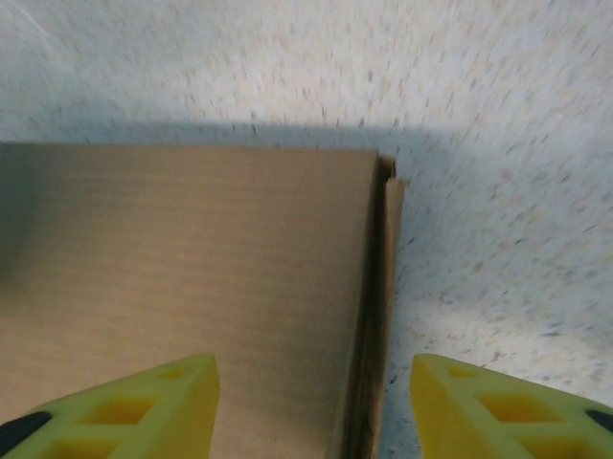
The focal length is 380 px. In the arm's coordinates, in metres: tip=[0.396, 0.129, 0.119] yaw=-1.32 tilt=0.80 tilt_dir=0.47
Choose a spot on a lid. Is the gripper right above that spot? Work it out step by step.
Lid: at (182, 268)
Spot straight below the gripper: (341, 367)
Offset right in the picture ≈ -0.068 m
Offset up in the picture ≈ 0.041 m
Picture right, in the arm's axes = (cos(yaw), sin(yaw)) = (cos(-1.32), sin(-1.32)) = (0.248, -0.969)
Picture up, in the arm's axes = (-sin(yaw), cos(yaw)) = (0.969, 0.248)
Move = offset right * picture right + offset up * picture up = -0.068 * (0.248, -0.969) + 0.041 * (0.969, 0.248) = (0.023, 0.076) m
Goal = tip + move = (0.396, 0.129) + (0.023, 0.076) = (0.419, 0.205) m
Distance to move = sqrt(0.023^2 + 0.076^2) = 0.079 m
Lined up (within 0.02 m)? 0.079 >= 0.02, so no
